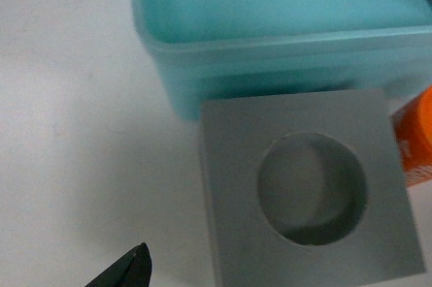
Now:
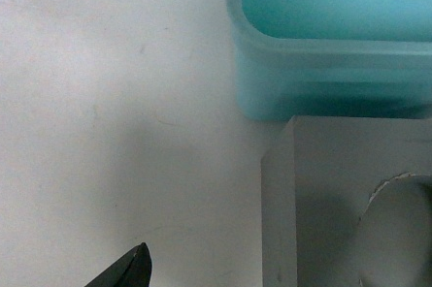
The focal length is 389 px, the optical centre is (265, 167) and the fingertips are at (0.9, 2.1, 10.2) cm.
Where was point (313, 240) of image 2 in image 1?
[224, 190]
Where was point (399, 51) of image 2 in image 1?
[272, 44]
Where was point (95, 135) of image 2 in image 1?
[56, 149]
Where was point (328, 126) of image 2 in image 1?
[227, 106]
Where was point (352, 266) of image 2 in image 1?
[258, 204]
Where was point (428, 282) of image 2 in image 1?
[324, 214]
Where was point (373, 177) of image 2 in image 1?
[264, 139]
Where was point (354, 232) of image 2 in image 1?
[254, 179]
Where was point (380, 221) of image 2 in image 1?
[279, 173]
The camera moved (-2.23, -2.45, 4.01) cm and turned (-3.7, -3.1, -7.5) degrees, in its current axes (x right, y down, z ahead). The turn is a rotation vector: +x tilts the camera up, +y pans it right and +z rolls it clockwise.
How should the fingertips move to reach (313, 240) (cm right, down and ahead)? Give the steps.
In image 1: (224, 190)
Lens distortion: small
Without the rotation = (224, 190) rotated by (3.7, 3.1, 7.5) degrees = (244, 161)
Disparity in y = 161 - 240 = -79 px
Pixels from centre = 161 - 167 = -6 px
Depth = (focal length × move down - pixels from centre × move ahead) / disparity = (389 × (-2.45) - (-6) × 4.01) / (-79) = (-953.05 - (-24.06)) / (-79) = -928.99 / (-79) = 11.8 cm
Right of the camera = (x - centre x) × depth / focal length = (313 - 265) × 11.8 / 389 = 1.5 cm
Down from the camera = (y - centre y) × depth / focal length = (240 - 167) × 11.8 / 389 = 2.2 cm
From the fingertips = (right, down, depth) - fingertips = (1.5, 2.2, 11.8) - (0.9, 2.1, 10.2) = (0.6, 0.1, 1.6) cm
Between the fingers? maybe
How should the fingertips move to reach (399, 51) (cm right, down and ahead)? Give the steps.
In image 1: (272, 44)
Lens distortion: small
Without the rotation = (272, 44) rotated by (3.7, 3.1, 7.5) degrees = (312, 19)
Disparity in x = 312 - 399 = -87 px
Pixels from centre = 312 - 265 = 47 px
Depth = (focal length × move right - pixels from centre × move ahead) / disparity = (389 × (-2.23) - 47 × 4.01) / (-87) = (-867.47 - 188.47) / (-87) = -1055.94 / (-87) = 12.1 cm
Right of the camera = (x - centre x) × depth / focal length = (399 - 265) × 12.1 / 389 = 4.2 cm
Down from the camera = (y - centre y) × depth / focal length = (51 - 167) × 12.1 / 389 = -3.6 cm
From the fingertips = (right, down, depth) - fingertips = (4.2, -3.6, 12.1) - (0.9, 2.1, 10.2) = (3.3, -5.7, 1.9) cm
Between the fingers? no
